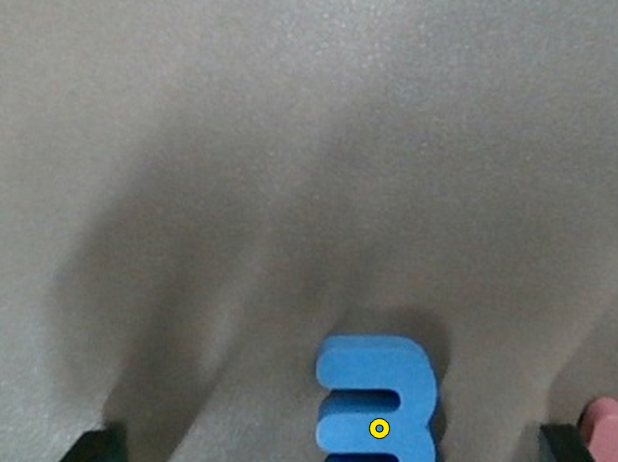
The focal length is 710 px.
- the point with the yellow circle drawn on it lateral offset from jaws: Right: 1.1 cm.
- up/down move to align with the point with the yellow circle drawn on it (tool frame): Up: 1.2 cm.
